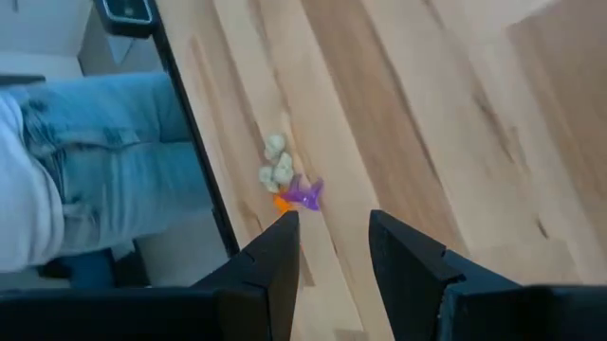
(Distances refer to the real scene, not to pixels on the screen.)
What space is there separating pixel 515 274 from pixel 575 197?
49 mm

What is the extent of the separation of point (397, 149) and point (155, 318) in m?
0.17

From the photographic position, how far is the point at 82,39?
2980 mm

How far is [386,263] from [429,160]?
0.355 ft

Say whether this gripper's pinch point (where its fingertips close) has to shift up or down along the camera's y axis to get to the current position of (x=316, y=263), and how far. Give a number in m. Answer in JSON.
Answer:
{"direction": "down", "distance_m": 0.059}

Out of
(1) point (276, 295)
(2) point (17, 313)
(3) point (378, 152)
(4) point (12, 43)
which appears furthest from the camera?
(4) point (12, 43)

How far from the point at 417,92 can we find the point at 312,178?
4.03 inches

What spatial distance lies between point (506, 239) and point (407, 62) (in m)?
0.11

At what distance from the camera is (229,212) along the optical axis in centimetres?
33.0

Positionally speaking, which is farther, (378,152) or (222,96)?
(222,96)

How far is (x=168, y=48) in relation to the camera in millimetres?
349

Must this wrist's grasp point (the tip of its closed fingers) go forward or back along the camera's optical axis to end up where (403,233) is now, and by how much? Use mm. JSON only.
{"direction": "back", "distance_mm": 25}

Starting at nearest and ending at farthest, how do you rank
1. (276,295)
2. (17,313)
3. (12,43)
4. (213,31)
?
(17,313) → (276,295) → (213,31) → (12,43)

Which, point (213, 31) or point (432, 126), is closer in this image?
point (432, 126)

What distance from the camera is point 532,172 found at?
14.7cm

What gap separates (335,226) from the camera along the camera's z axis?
9.27 inches

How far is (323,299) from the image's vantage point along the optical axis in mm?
260

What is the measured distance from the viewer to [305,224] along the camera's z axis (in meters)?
0.26

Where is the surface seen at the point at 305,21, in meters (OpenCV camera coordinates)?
(-0.002, -0.106, 0.217)

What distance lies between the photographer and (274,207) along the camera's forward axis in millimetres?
279

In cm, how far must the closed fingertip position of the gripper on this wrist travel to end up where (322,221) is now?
13.5

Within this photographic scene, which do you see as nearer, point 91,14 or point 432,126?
point 432,126

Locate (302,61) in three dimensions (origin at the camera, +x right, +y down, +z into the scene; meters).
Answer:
(-0.005, -0.081, 0.226)

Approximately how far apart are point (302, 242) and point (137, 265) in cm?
356.8

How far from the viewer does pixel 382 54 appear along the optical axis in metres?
0.18

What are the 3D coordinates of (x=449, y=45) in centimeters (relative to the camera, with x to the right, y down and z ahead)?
(7.3, -6.6, 16.0)

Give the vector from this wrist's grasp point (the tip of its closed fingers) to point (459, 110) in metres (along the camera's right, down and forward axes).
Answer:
(0.070, -0.051, 0.053)
